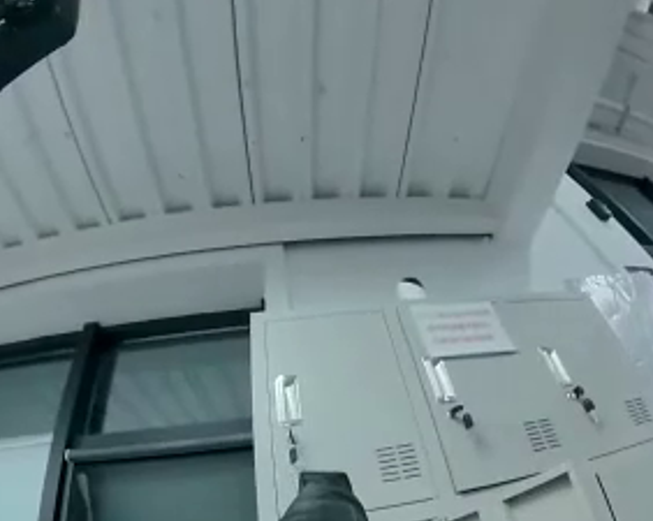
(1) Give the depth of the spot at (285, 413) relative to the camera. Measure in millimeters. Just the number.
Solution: 573
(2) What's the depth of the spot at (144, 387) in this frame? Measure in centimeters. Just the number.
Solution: 144.5
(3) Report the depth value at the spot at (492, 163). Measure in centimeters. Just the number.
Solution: 171.2
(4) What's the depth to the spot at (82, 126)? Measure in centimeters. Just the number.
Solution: 132.4
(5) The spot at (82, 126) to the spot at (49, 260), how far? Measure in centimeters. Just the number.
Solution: 65.3
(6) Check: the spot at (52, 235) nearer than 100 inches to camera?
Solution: yes
